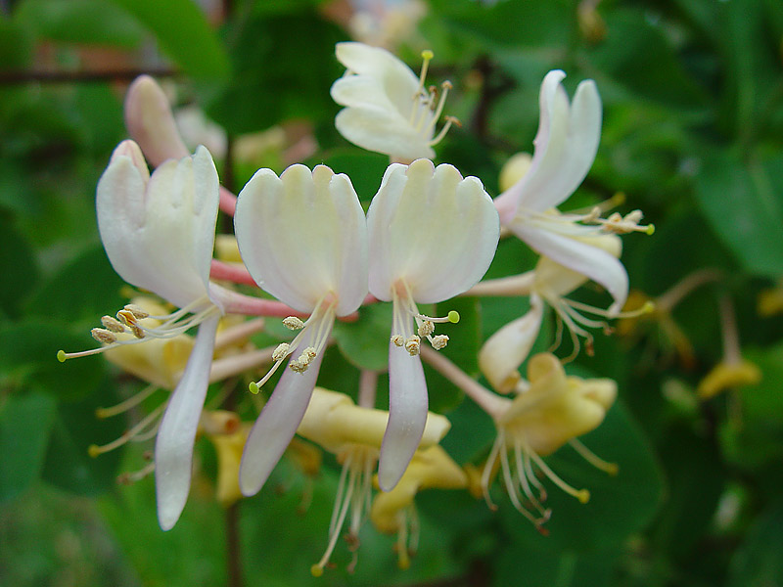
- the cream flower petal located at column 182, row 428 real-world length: 2.0 cm
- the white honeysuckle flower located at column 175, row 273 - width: 1.8 cm
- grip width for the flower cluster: 5.8 cm
